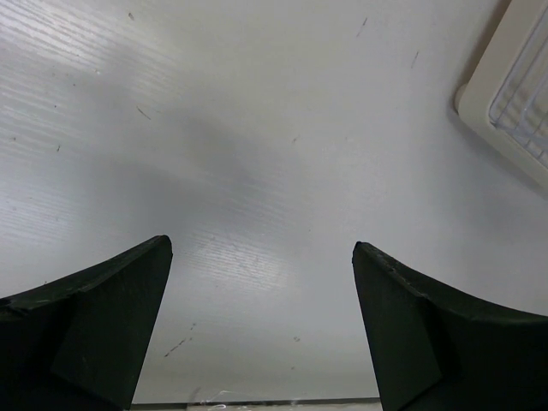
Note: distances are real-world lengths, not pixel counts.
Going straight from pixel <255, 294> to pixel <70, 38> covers 0.236 m.
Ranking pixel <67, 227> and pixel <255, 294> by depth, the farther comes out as pixel <255, 294>.
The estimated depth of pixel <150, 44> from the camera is 0.208 m.
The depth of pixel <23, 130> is 0.196 m.
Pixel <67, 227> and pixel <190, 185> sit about 0.086 m from each other.
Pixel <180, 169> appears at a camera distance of 0.242 m.
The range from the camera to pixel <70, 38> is 0.191 m.
